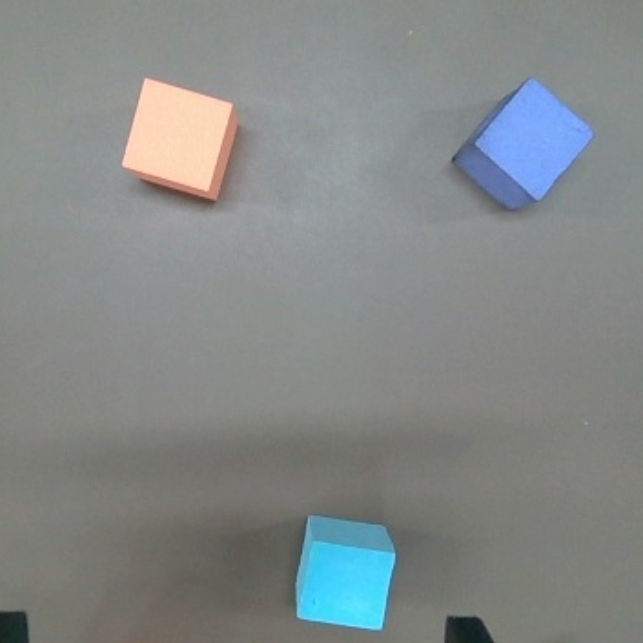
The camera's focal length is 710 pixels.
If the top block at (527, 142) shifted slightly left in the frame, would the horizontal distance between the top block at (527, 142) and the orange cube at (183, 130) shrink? Yes.
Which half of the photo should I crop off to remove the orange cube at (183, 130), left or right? Left.
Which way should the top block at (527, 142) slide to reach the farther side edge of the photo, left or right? Left.
